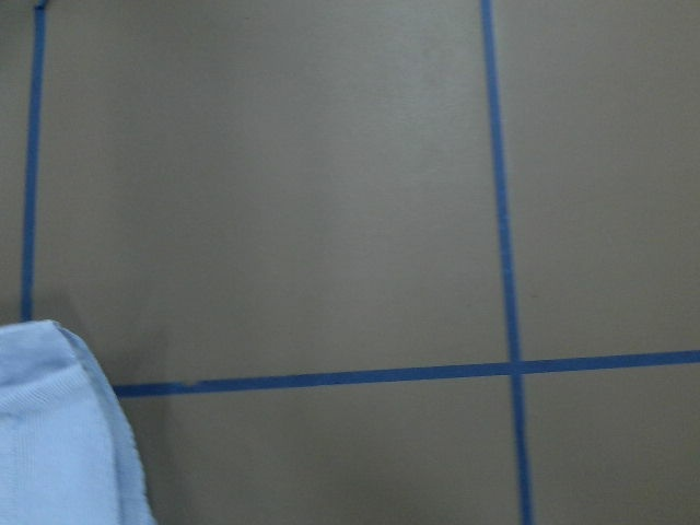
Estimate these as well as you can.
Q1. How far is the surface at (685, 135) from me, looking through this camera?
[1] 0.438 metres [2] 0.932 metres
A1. [1]

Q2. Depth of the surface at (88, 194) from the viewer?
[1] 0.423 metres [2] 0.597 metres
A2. [1]

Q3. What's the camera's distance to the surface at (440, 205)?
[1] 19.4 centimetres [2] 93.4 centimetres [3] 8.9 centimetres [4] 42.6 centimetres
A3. [4]

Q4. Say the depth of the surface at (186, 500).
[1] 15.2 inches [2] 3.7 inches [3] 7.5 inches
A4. [1]

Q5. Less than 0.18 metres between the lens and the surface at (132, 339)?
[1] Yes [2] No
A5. [2]

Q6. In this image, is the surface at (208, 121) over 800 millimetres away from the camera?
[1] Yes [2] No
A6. [2]

